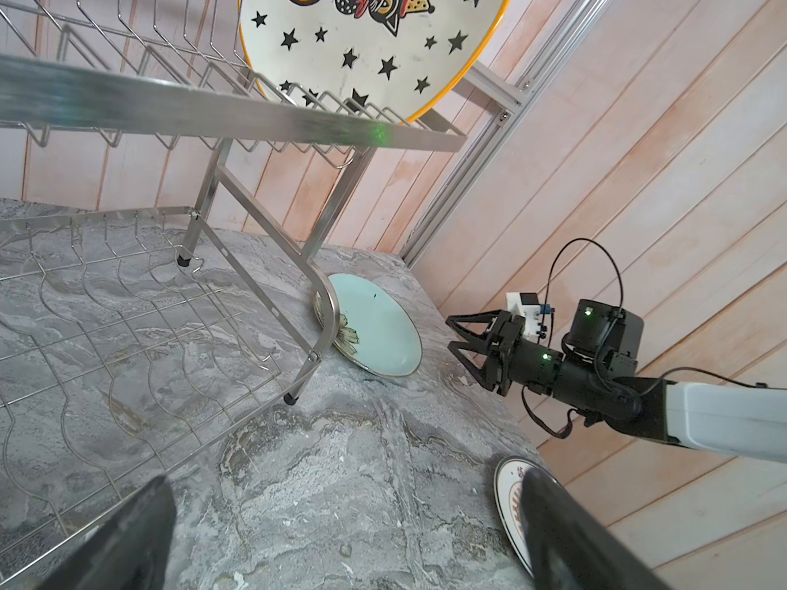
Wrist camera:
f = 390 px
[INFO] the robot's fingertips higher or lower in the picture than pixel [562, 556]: higher
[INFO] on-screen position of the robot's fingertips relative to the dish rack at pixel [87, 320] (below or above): below
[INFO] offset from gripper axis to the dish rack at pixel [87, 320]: 0.265 m left and 0.132 m down
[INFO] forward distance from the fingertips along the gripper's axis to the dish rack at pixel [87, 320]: 0.266 m
